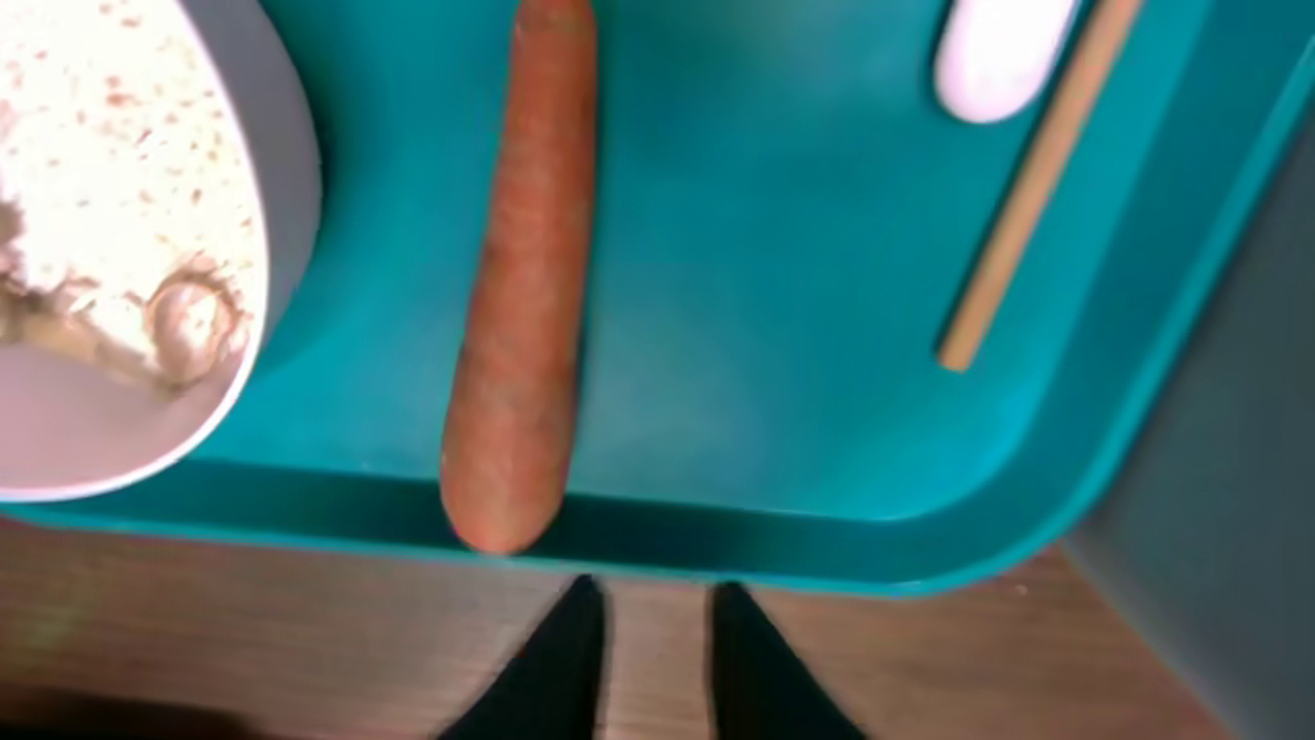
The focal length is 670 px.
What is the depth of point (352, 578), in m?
0.199
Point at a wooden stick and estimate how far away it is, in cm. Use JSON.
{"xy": [1030, 196], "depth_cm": 14.0}
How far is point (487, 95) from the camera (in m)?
0.135
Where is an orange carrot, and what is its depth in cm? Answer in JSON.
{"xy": [522, 288], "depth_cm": 13.2}
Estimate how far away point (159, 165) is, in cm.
11.8
